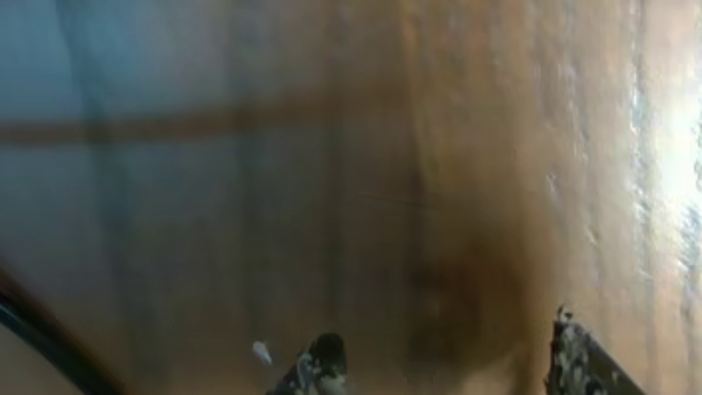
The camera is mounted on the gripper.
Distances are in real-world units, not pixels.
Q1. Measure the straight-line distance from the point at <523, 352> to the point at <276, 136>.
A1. 53 mm

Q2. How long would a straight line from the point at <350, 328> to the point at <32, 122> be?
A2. 61 mm

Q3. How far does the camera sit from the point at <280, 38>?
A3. 94 mm

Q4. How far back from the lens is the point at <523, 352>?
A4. 105 mm

